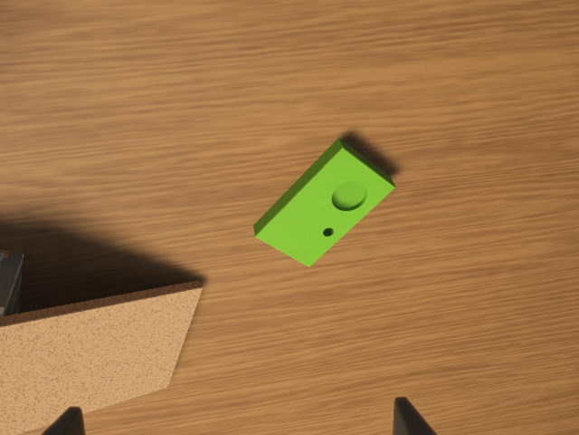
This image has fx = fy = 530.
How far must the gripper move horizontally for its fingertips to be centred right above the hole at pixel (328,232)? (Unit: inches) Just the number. 3.9
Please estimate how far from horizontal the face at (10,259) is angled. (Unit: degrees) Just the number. 90
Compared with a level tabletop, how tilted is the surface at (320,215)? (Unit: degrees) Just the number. 0
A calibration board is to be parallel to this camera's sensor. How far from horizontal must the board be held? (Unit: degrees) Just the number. 39
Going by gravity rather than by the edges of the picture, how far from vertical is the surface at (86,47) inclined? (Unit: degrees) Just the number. 90
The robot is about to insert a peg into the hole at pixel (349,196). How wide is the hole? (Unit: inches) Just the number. 0.8
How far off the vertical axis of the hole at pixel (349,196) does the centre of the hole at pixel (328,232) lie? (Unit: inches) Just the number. 1.0
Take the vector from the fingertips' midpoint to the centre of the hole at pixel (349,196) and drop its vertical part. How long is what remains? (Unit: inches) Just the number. 3.5
